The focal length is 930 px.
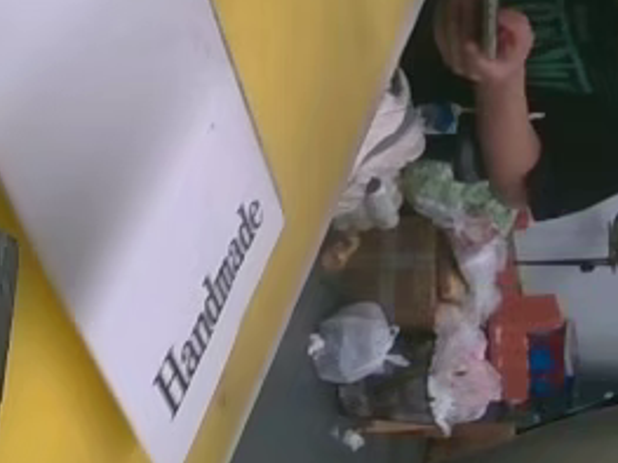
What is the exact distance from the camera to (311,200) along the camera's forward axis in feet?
0.794

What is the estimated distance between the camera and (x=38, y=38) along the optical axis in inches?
4.73

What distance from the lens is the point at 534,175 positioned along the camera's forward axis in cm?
106.2

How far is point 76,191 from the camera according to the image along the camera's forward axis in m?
0.129

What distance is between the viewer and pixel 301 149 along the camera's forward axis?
0.763 ft

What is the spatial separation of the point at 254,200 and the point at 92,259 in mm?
62

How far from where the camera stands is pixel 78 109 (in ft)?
0.426

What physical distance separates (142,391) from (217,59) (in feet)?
0.216

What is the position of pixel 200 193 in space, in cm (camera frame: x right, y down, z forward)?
(-1.9, -0.7, 16.6)

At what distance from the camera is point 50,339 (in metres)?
0.128

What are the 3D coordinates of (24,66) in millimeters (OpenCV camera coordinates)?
(-37, -21, 117)

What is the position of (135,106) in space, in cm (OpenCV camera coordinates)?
(-2.7, -2.0, 14.4)

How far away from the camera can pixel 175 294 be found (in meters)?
0.155

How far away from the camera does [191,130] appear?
0.164m
